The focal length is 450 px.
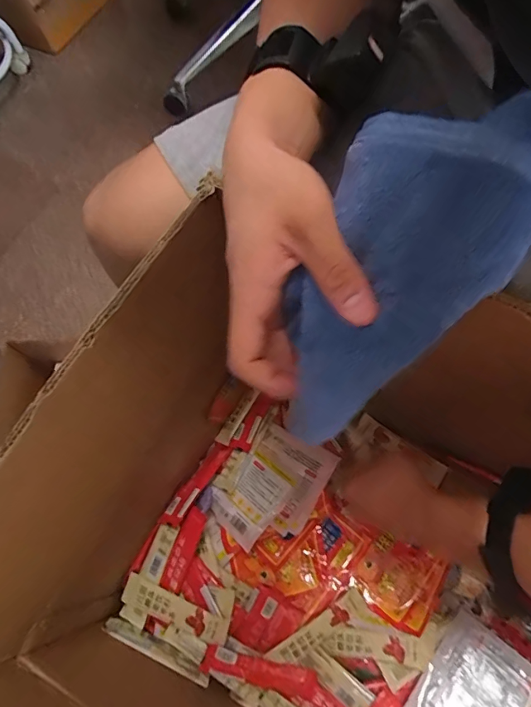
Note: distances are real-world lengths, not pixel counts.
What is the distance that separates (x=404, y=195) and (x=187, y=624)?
52.2cm

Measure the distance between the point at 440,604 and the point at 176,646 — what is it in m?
0.328

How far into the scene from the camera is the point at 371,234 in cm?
22.1

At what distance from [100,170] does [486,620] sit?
4.317 feet

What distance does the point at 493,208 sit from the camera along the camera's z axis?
0.206 metres

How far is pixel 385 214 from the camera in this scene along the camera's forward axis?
0.216m

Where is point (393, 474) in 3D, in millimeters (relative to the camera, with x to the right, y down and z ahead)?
(125, 118, 431)

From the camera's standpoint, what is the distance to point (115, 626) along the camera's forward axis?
52.3cm

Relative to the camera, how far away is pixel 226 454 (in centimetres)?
61.5

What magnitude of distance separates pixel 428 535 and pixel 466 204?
0.919 feet

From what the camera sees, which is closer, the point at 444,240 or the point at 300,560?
the point at 444,240

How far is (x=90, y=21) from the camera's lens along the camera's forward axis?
4.866ft

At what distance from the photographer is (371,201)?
0.218 m

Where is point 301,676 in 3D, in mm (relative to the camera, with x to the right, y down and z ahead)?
(42, 370, 511)

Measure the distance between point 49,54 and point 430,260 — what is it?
5.434ft

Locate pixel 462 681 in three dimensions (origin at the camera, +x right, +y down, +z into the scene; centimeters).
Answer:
(22.2, 36.9, 49.6)

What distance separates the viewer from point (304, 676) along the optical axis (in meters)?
0.510

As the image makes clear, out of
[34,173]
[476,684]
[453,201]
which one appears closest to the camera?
[453,201]

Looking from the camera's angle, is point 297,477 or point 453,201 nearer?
point 453,201

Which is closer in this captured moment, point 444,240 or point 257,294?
point 444,240

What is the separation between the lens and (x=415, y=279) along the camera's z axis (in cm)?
21.7

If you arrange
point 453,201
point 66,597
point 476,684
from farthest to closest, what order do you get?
point 476,684
point 66,597
point 453,201

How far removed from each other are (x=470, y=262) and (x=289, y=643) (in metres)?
0.497
